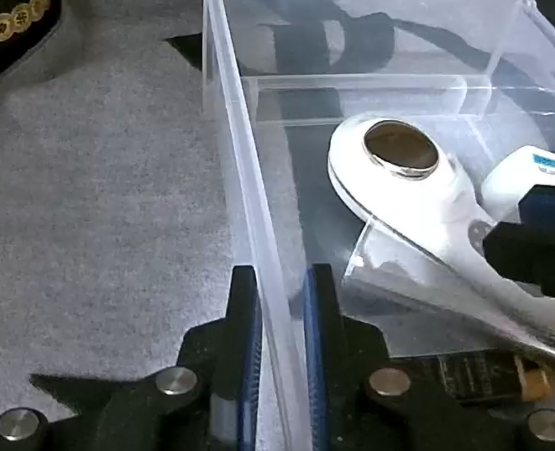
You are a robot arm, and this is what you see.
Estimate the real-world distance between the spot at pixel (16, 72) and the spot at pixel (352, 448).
23.4 cm.
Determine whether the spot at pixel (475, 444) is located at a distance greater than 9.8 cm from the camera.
No.
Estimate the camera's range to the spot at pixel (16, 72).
22.5 cm.
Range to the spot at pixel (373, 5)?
21.7 cm.
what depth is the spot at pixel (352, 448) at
7.3 cm.
